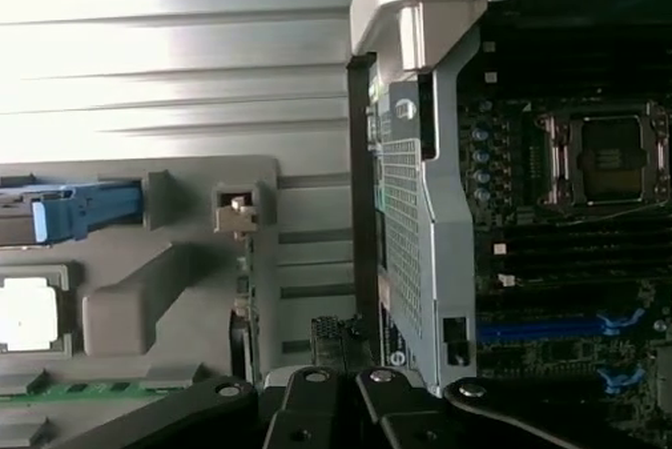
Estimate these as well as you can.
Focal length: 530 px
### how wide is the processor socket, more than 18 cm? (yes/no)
No.

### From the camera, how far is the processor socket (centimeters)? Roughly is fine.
Approximately 36 cm.

